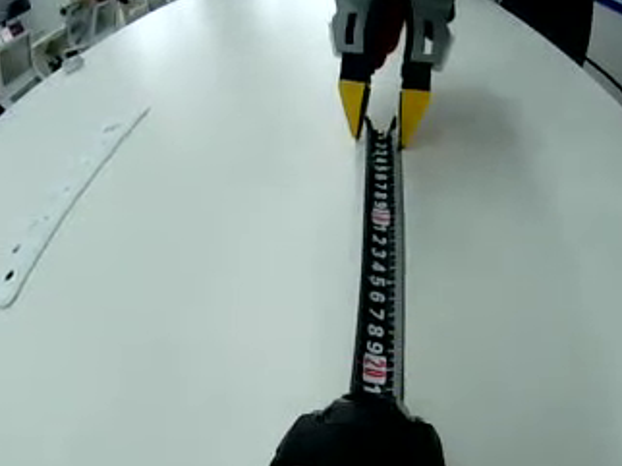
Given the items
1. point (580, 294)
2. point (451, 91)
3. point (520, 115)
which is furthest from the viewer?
point (451, 91)

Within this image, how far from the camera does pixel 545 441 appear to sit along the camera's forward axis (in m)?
0.14

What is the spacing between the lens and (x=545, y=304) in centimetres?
19.1

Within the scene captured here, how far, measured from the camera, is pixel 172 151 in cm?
36.5

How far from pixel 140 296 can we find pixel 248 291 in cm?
7.1

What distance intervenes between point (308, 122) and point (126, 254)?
192 mm

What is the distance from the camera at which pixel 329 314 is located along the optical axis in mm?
204

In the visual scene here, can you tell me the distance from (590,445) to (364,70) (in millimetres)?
279

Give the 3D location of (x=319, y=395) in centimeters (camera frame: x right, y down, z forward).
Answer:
(0.3, 7.2, 17.1)

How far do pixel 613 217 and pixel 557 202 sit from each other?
0.150 ft

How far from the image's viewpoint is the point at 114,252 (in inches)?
10.63

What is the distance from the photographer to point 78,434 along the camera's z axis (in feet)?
0.56

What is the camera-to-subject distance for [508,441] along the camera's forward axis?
141 millimetres

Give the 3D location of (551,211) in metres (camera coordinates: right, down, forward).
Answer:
(0.161, -0.022, 0.245)

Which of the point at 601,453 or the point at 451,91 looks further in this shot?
the point at 451,91

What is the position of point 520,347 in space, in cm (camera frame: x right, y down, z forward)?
(10.2, 5.2, 17.4)

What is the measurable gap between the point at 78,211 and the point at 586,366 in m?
0.39

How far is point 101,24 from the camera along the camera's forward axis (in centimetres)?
290.7

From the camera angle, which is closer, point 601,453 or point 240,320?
point 601,453

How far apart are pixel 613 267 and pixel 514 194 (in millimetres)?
86

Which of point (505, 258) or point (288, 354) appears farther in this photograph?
point (505, 258)

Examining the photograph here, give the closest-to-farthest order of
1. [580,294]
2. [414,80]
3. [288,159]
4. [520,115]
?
[580,294] → [414,80] → [288,159] → [520,115]

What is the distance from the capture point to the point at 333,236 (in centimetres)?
24.6
